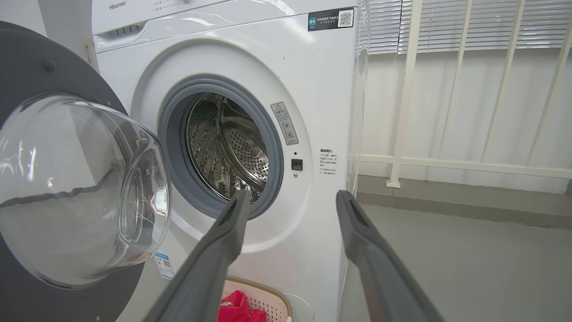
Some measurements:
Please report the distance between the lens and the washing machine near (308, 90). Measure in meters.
Close to 0.363 m.
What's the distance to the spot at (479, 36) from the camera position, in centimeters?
Depth: 96.6 cm.
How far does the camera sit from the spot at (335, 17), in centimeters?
It's roughly 31.4 cm from the lens.
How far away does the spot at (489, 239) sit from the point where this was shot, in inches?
Approximately 36.7 in.
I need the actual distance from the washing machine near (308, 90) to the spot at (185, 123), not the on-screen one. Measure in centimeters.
I'd say 36.8 cm.
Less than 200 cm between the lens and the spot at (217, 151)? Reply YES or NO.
YES
